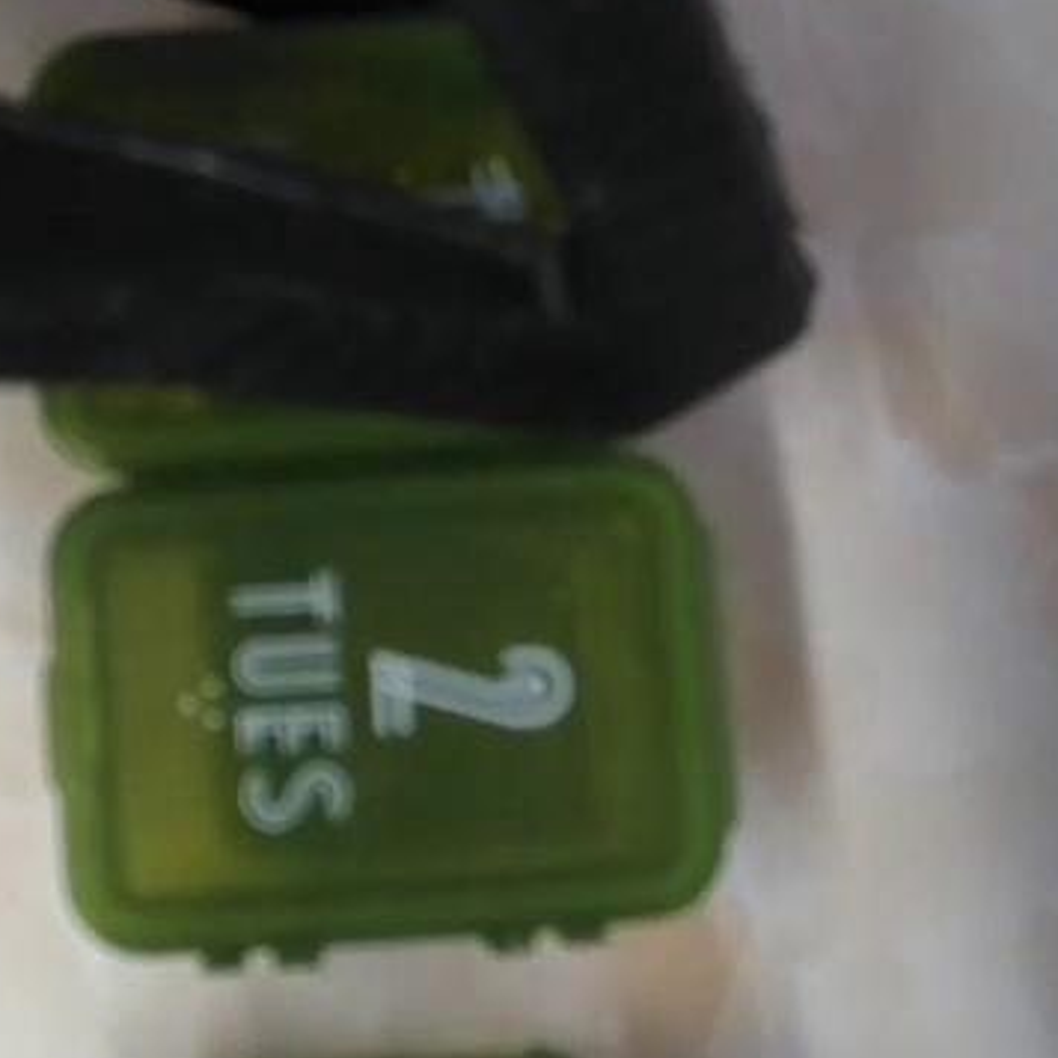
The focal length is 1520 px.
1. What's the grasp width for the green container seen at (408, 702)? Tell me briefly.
The true width of the green container seen at (408, 702) is 2.8 centimetres.
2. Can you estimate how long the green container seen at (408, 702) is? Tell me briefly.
The longest visible dimension of the green container seen at (408, 702) is 4.0 centimetres.
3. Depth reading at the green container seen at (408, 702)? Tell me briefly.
The distance from the camera to the green container seen at (408, 702) is 8.9 centimetres.
